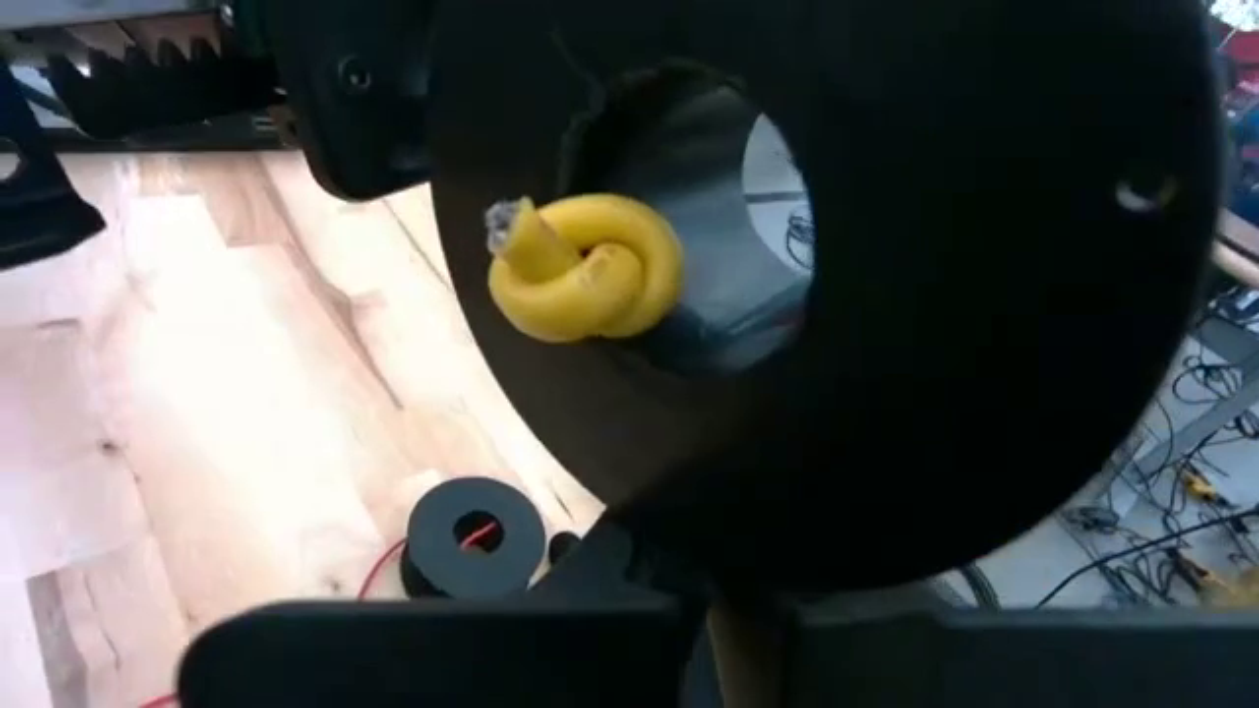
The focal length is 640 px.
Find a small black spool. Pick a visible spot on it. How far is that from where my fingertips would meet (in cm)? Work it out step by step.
Where the fingertips would meet: at (694, 467), depth ≈ 10.9 cm
Small black spool: at (469, 502), depth ≈ 32.3 cm
Forward = object depth - fingertip depth = 32.3 - 10.9 = 21.4 cm
Right of the fingertips ≈ -9.3 cm
Down from the fingertips ≈ 5.5 cm
Distance = √(forward² + right² + down²) = √(21.4² + (-9.3)² + 5.5²) = 24.0 cm
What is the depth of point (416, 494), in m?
0.353
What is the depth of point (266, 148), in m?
0.528
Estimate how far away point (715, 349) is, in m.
0.065
